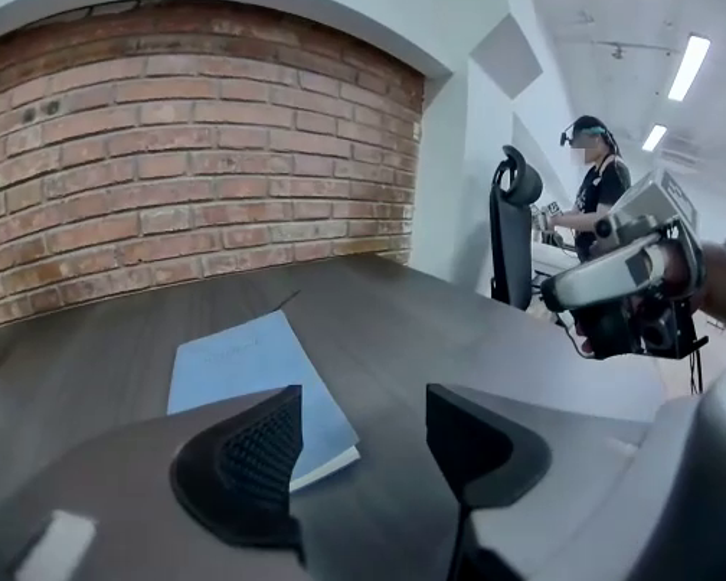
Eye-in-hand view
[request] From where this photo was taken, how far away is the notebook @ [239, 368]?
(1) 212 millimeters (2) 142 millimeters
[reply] (1) 212 millimeters
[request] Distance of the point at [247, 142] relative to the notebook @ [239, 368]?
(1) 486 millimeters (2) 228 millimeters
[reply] (1) 486 millimeters
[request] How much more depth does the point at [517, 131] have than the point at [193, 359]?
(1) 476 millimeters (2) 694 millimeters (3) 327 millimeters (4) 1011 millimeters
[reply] (2) 694 millimeters
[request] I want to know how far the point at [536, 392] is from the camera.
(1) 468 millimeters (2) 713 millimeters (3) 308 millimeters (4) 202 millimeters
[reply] (4) 202 millimeters
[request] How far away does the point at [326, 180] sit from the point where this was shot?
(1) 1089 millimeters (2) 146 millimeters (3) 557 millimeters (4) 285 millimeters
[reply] (3) 557 millimeters
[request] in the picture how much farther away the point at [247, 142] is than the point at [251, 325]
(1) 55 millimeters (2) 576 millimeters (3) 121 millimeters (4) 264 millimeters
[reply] (3) 121 millimeters
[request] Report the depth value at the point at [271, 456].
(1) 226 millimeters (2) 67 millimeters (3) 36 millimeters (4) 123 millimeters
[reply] (2) 67 millimeters
